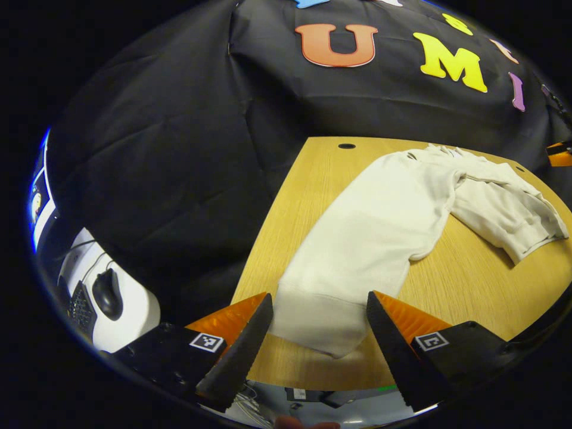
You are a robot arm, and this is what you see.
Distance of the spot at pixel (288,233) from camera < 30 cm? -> yep
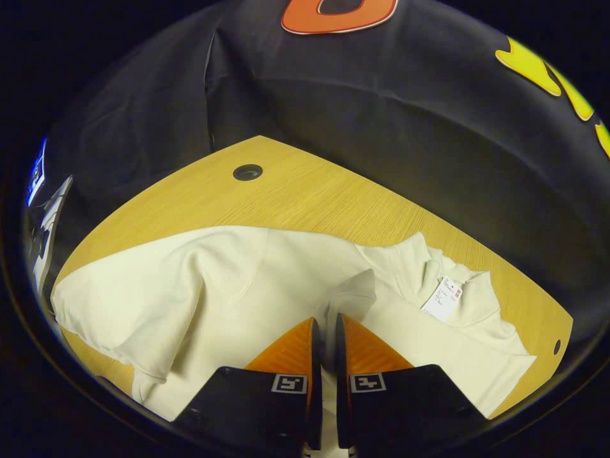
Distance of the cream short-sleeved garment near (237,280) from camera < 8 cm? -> nope
